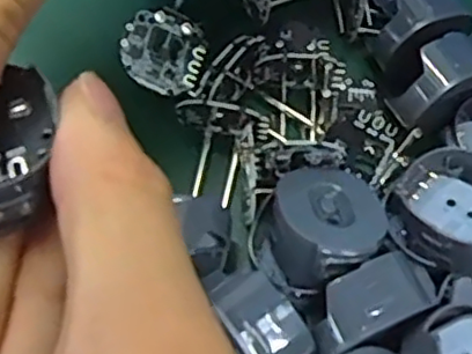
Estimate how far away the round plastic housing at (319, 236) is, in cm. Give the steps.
Opposite edges: (265, 229), (387, 229)
Real size ≈ 2.8 cm
Apparent size = 387 − 265 = 122 px
Focal length ≈ 720 px
Depth = focal length × real size ÷ apparent size = 720 × 2.8 ÷ 122 = 16.5 cm
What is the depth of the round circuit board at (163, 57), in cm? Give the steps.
Opposite edges: (163, 8), (163, 96)
Real size ≈ 2.4 cm
Apparent size = 96 − 8 = 88 px
Depth = focal length × real size ÷ apparent size = 720 × 2.4 ÷ 88 = 19.6 cm
